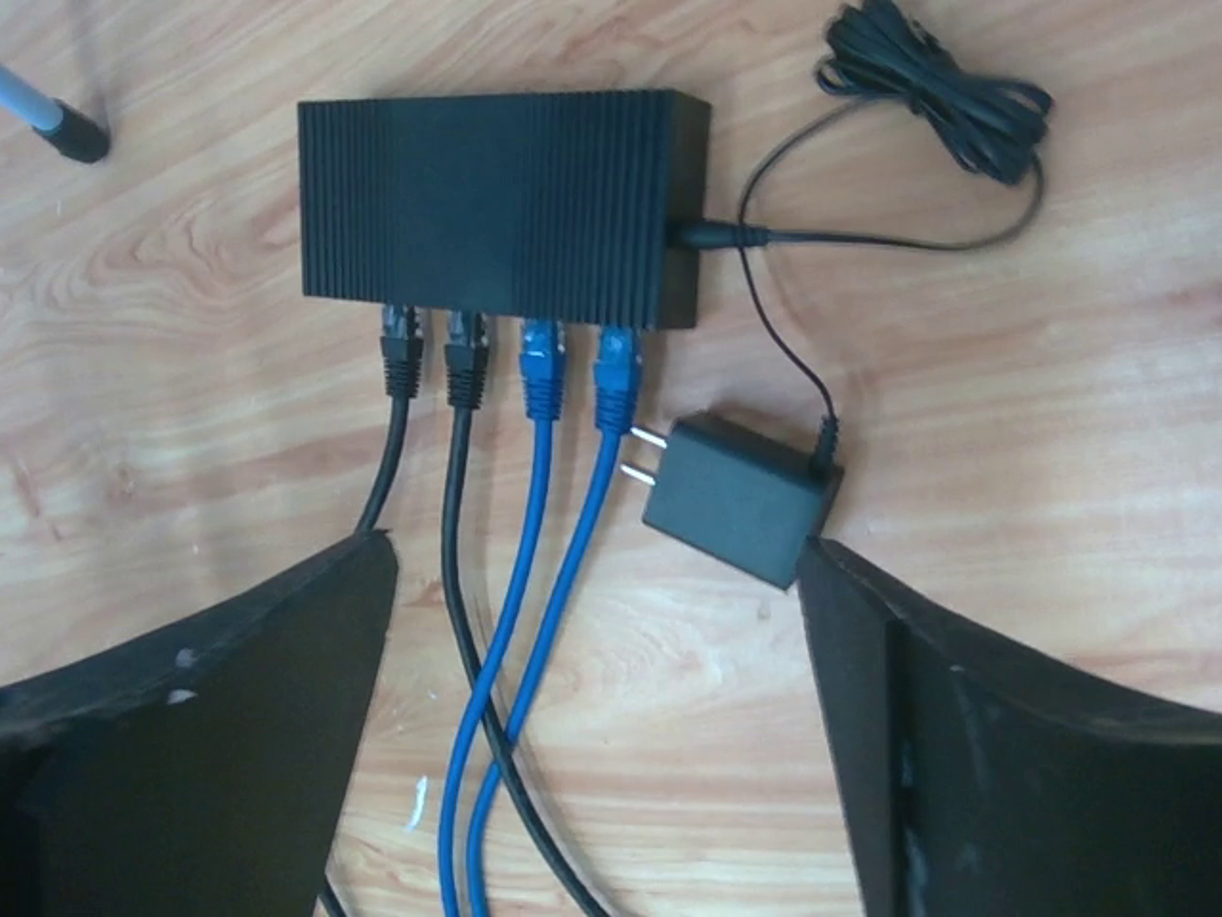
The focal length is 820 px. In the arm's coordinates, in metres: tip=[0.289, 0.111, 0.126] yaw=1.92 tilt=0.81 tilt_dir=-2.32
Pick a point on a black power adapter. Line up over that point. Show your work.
Black power adapter: at (741, 497)
Spot straight below the gripper: (752, 465)
Gap right in the image ≈ -0.002 m
Gap up in the image ≈ -0.010 m
Image right, in the arm's axes = (cos(yaw), sin(yaw)) = (cos(1.92), sin(1.92)) = (-0.342, 0.940)
Image up, in the arm's axes = (-sin(yaw), cos(yaw)) = (-0.940, -0.342)
Move = gap right × image right + gap up × image up = -0.002 × (-0.342, 0.940) + (-0.010) × (-0.940, -0.342) = (0.010, 0.002) m
New position = tip + move = (0.289, 0.111) + (0.010, 0.002) = (0.299, 0.113) m
Length of the move = √(0.010² + 0.002²) = 0.010 m
Lined up before moving (within 0.02 m)? 0.010 < 0.02, so yes
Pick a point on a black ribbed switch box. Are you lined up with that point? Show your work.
Black ribbed switch box: at (493, 205)
Spot straight below the gripper: (752, 465)
Gap right in the image ≈ -0.081 m
Gap up in the image ≈ 0.074 m
Image right, in the arm's axes = (cos(yaw), sin(yaw)) = (cos(1.92), sin(1.92)) = (-0.342, 0.940)
Image up, in the arm's axes = (-sin(yaw), cos(yaw)) = (-0.940, -0.342)
Move = gap right × image right + gap up × image up = -0.081 × (-0.342, 0.940) + 0.074 × (-0.940, -0.342) = (-0.042, -0.101) m
New position = tip + move = (0.289, 0.111) + (-0.042, -0.101) = (0.247, 0.010) m
Length of the move = √((-0.042)² + (-0.101)²) = 0.109 m
Lined up (within 0.02 m)? 0.109 ≥ 0.02, so no
